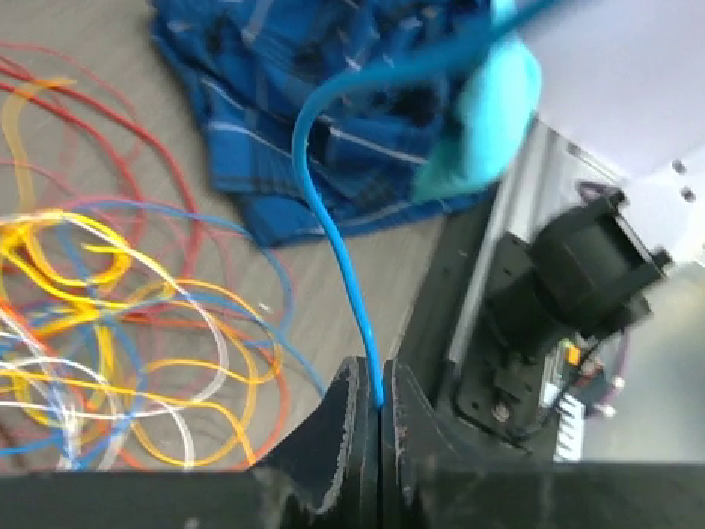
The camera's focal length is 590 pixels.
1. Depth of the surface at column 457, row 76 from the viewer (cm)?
46.3cm
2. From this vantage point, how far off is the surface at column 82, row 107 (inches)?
16.9in
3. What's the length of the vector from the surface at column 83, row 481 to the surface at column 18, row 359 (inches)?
13.0in
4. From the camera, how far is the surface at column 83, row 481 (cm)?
3.4cm
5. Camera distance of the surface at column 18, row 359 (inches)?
12.6in
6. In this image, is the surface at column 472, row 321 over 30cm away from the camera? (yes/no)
yes
